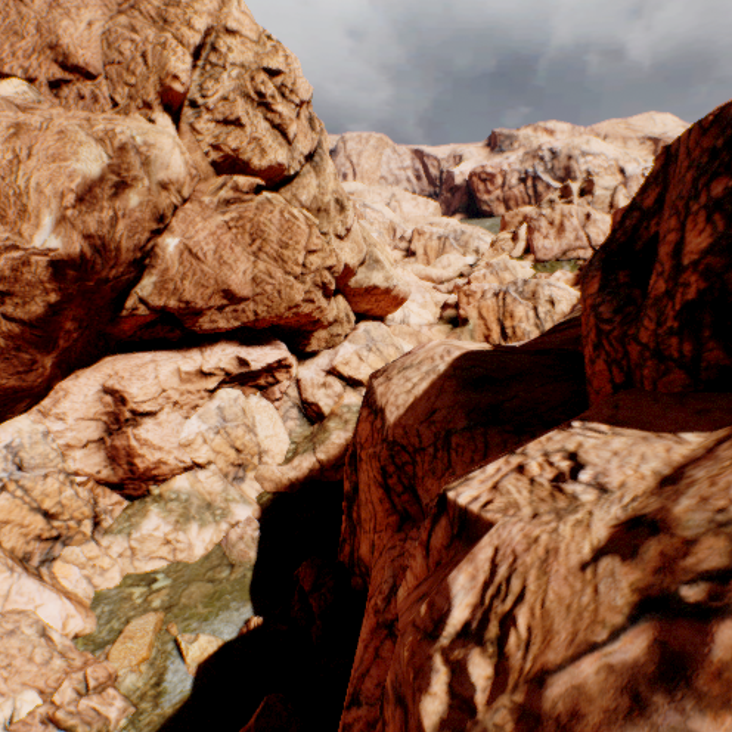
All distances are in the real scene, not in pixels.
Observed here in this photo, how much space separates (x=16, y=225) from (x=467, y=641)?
25.1 m

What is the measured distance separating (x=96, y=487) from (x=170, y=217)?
681 inches

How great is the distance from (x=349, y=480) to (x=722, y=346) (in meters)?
16.6

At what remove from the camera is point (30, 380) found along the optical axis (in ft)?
85.8

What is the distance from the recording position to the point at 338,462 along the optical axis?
3554cm

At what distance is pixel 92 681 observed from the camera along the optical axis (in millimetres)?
19997

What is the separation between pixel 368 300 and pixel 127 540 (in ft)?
85.3

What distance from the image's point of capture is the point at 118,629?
979 inches

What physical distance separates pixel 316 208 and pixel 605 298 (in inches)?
1156

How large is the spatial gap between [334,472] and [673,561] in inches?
1241

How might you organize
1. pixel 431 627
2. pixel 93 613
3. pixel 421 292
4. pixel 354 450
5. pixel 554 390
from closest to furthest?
pixel 431 627 → pixel 554 390 → pixel 354 450 → pixel 93 613 → pixel 421 292

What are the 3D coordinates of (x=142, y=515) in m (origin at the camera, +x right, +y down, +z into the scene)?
(-13.73, 9.34, 29.99)

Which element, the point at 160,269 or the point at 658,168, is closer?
the point at 658,168

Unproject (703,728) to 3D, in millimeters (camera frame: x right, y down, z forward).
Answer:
(2485, 2667, 3205)

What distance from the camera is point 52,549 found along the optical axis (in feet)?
89.4

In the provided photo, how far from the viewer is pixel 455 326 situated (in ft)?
164

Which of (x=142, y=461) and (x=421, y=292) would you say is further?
(x=421, y=292)

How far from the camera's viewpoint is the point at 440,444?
50.9ft

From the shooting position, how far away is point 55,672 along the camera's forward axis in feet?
68.7

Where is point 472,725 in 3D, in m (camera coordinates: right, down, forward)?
(1.07, 3.58, 4.50)

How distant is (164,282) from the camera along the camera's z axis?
3028 cm

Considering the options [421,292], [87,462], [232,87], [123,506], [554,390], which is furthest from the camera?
[421,292]

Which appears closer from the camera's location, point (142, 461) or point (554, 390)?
point (554, 390)
